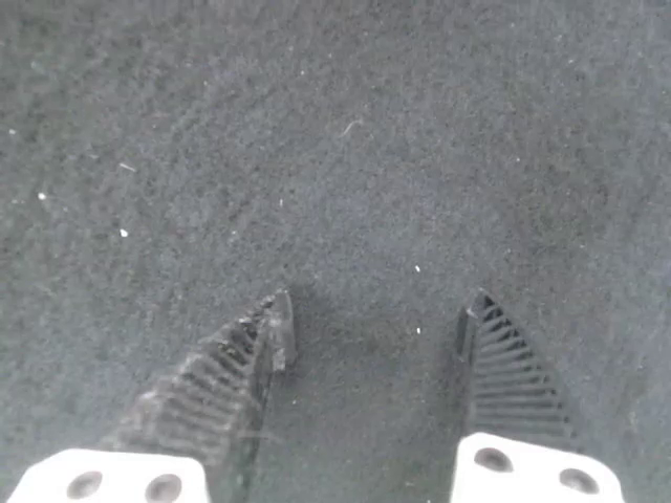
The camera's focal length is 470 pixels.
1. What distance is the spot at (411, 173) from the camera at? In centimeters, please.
12.9 centimeters
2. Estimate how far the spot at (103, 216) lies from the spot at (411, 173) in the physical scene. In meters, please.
0.079 meters
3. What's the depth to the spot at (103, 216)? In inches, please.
4.5 inches
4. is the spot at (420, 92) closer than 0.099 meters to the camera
no
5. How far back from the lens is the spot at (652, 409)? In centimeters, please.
15.9 centimeters
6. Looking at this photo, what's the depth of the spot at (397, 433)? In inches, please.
5.5 inches
